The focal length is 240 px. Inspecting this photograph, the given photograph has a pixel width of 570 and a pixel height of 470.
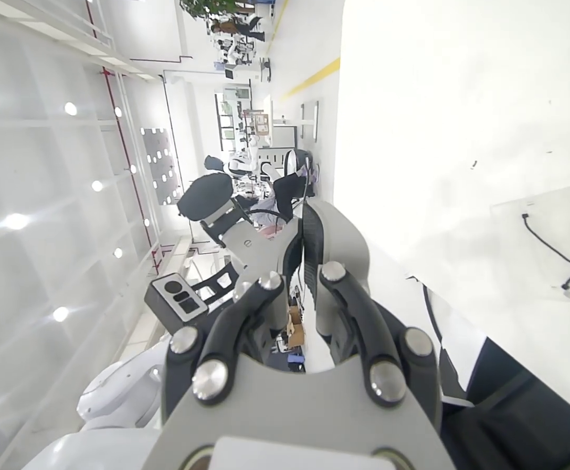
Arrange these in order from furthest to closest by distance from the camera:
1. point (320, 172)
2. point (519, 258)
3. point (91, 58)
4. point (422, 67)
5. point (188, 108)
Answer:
point (188, 108), point (91, 58), point (320, 172), point (422, 67), point (519, 258)

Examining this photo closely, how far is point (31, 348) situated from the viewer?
4048 mm

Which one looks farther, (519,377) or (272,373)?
(519,377)

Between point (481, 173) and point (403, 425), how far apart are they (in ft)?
1.088

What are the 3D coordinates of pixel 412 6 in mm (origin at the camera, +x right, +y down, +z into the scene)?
(208, -373, 334)

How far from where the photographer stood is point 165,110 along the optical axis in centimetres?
648.4

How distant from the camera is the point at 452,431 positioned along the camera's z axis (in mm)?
588

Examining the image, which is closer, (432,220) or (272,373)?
(272,373)

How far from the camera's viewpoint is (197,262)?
22.584 ft

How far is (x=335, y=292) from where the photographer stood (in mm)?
84

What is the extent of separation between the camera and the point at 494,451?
1.721 feet

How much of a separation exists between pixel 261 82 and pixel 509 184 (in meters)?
6.527

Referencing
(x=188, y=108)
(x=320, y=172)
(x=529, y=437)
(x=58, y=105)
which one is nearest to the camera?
(x=529, y=437)

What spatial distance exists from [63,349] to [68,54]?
5640mm

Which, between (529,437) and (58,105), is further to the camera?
(58,105)

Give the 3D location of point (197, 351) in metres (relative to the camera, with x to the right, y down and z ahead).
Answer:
(-0.025, 0.033, 0.074)

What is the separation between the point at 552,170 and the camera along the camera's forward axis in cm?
20.0

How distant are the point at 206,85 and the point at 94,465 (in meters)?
7.558

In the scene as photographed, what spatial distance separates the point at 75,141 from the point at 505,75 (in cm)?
681.8

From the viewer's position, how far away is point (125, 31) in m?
5.417

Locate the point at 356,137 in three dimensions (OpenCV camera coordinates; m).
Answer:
(0.185, -0.252, 0.569)

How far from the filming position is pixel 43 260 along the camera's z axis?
14.141 feet

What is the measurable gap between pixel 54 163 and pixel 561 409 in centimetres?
655.0
